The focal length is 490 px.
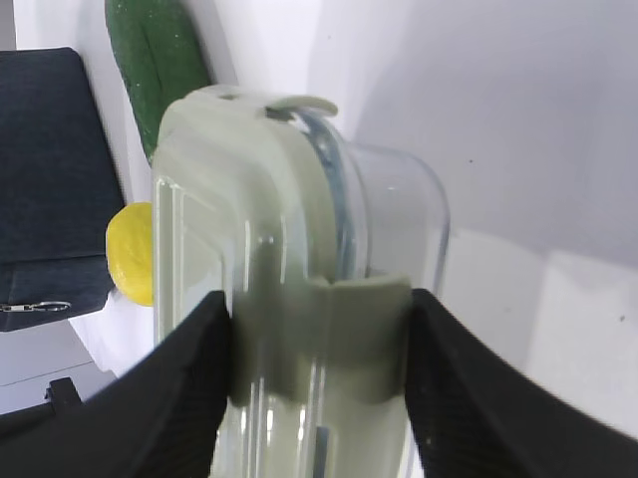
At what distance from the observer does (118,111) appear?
16.09 inches

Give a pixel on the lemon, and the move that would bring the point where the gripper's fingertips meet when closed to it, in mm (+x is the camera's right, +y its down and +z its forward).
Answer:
(134, 253), offset (-112, -6, 177)

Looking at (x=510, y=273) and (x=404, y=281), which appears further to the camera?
(x=510, y=273)

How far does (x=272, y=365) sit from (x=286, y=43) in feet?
0.521

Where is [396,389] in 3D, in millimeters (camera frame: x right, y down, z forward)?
(16, 36, 105)

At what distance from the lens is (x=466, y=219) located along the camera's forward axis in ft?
0.499

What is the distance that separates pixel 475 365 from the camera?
3.31 inches

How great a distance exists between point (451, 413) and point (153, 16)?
245 mm

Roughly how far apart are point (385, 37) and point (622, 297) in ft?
0.358

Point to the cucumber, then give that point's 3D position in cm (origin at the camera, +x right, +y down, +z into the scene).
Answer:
(160, 61), at (-8.0, -8.0, 24.7)

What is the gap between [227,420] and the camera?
4.49 inches

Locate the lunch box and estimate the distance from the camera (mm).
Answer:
[270, 249], 94 mm

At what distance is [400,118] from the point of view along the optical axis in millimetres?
169

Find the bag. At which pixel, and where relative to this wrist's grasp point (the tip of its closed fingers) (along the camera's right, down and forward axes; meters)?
[50, 178], offset (-0.212, -0.059, 0.267)

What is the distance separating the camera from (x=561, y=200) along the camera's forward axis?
0.420ft

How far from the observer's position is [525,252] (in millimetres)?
138

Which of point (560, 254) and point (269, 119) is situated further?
point (560, 254)

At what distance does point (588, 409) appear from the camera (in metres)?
0.128

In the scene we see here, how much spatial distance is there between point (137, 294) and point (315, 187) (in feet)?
0.787

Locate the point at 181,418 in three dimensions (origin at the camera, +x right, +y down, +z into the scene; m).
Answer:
(-0.023, 0.033, 0.083)

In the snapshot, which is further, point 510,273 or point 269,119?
point 510,273
